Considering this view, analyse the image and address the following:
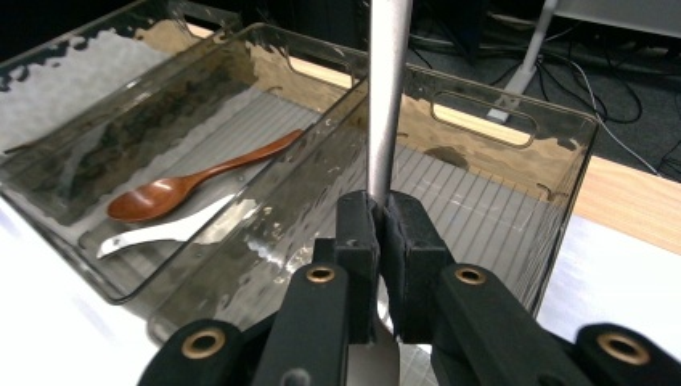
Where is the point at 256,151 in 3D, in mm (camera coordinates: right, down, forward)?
(-81, -39, 335)

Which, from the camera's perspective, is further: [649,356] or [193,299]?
[193,299]

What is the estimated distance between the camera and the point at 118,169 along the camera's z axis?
0.316 m

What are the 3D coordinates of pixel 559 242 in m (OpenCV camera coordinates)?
(0.114, 0.025, 0.180)

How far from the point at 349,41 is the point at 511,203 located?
1.258 meters

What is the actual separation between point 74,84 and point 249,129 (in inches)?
8.61

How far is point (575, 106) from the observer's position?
4.304 ft

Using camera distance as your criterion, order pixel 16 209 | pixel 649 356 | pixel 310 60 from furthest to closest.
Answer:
pixel 310 60
pixel 16 209
pixel 649 356

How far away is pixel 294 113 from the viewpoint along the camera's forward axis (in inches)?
14.86

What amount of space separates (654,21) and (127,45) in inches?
58.99

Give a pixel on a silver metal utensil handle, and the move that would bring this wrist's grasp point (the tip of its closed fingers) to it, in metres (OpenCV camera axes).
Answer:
(389,97), offset (0.003, -0.029, -0.029)

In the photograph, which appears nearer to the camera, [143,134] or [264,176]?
[264,176]

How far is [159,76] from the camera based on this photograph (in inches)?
12.51

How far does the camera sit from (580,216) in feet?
0.881

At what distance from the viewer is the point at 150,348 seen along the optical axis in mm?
236

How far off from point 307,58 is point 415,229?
0.308 m

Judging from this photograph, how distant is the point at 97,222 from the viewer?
0.307 m

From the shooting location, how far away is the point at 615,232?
0.257 metres
